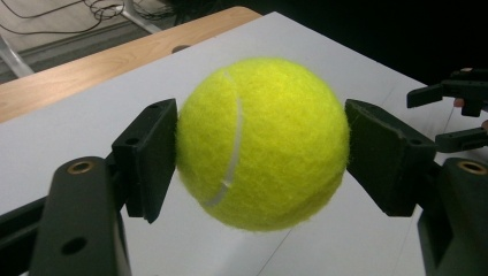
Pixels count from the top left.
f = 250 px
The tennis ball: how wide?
Roughly 0.066 meters.
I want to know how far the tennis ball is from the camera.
Roughly 0.080 meters.
